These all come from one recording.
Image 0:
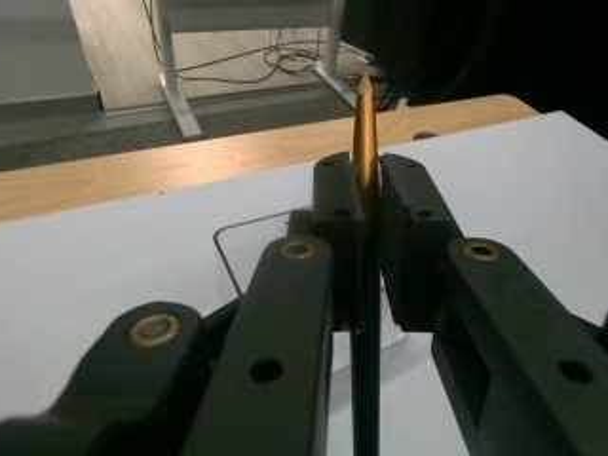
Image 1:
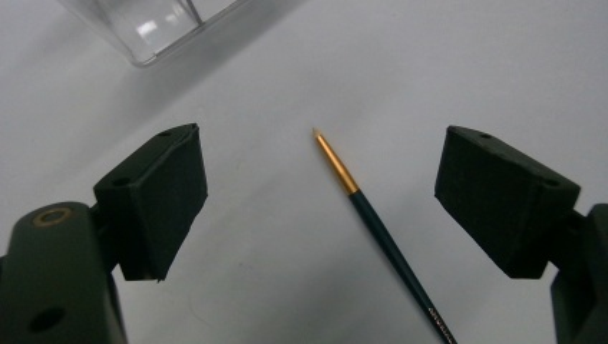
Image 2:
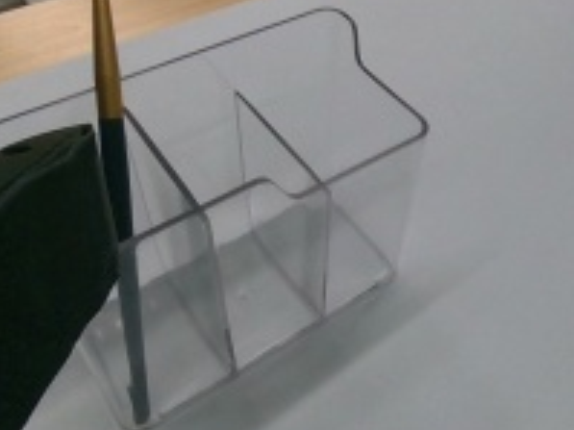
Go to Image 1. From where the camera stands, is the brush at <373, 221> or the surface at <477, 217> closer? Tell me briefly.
I'd say the surface at <477, 217>.
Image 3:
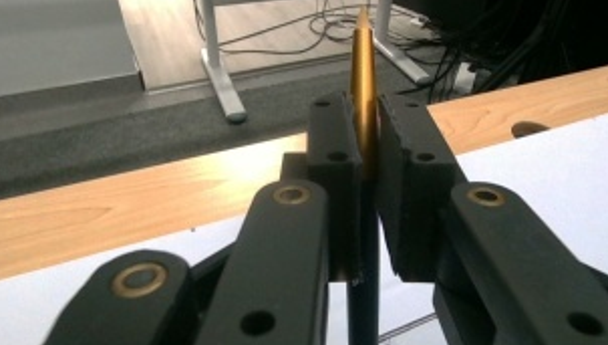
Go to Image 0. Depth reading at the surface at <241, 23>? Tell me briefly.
1.679 m or so.
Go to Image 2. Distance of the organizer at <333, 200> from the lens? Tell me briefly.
0.197 m.
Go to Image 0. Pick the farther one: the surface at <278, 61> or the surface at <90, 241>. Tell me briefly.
The more distant is the surface at <278, 61>.
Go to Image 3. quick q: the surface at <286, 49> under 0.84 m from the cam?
No
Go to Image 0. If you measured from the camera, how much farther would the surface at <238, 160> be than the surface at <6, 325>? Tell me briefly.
Around 0.189 m deeper.
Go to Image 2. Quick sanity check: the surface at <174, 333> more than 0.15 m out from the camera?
Yes
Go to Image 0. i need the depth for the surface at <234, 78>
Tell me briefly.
1.979 m from the camera.
